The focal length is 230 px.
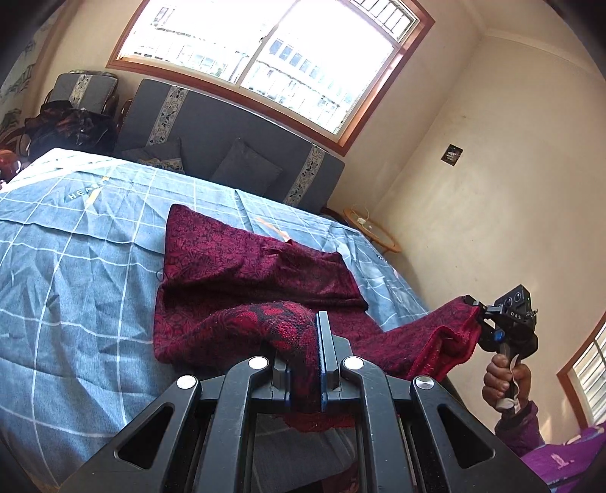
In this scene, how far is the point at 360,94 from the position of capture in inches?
63.97

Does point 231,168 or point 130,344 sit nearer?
point 130,344

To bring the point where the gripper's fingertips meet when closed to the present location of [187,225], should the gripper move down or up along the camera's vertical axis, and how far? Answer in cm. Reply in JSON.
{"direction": "up", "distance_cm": 9.0}

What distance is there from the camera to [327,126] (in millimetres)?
1752

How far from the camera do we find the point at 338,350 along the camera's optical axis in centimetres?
8.6

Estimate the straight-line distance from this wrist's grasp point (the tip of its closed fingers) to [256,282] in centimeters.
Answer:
23.9

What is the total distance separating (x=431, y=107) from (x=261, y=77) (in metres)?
1.676

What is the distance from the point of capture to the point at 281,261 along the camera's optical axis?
1.426 ft

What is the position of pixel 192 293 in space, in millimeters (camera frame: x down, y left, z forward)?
(51, 157, 299)

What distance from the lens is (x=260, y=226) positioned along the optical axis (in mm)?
607

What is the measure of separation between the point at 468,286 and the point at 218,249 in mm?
1725

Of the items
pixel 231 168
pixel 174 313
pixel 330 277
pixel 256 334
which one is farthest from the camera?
pixel 231 168

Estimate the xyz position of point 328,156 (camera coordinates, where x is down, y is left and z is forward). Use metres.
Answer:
(-0.729, -0.173, 1.566)

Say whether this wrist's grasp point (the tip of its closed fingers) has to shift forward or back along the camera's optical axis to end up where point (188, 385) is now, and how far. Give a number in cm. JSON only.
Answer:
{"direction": "back", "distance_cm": 7.4}

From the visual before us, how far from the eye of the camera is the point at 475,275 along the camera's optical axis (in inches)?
54.13

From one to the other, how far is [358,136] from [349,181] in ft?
1.348

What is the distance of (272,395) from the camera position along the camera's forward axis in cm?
6.3

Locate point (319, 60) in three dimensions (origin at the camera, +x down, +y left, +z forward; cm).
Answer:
(-154.8, -12.3, 135.4)

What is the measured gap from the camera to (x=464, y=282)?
1.439 meters

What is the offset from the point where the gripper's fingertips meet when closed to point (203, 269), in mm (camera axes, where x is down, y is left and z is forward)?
(-18, 143, 180)

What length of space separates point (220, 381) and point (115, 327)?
0.254m

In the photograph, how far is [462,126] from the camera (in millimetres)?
1566

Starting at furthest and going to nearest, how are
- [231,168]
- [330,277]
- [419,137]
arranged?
[419,137] > [231,168] > [330,277]

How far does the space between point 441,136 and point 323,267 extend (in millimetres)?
2145

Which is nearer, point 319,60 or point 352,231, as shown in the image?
point 352,231

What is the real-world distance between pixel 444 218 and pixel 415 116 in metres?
1.048

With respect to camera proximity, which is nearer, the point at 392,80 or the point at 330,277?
the point at 330,277
